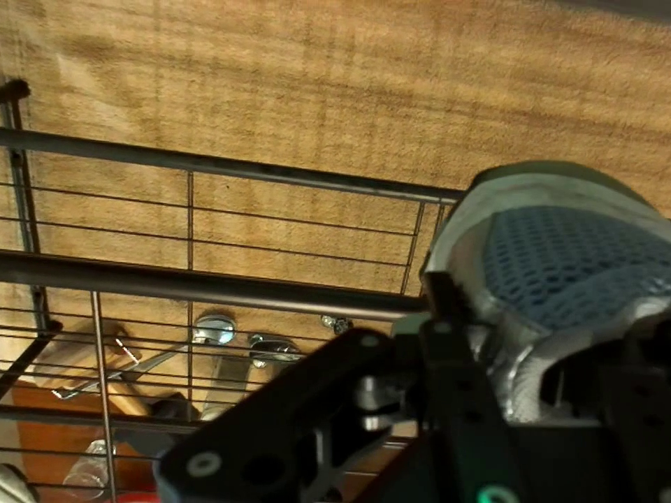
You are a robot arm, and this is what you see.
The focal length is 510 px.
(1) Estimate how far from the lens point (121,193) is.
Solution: 574 millimetres
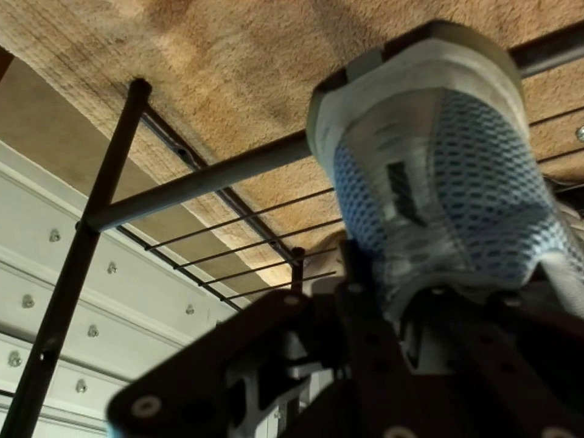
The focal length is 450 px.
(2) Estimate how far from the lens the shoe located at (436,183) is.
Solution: 131 millimetres
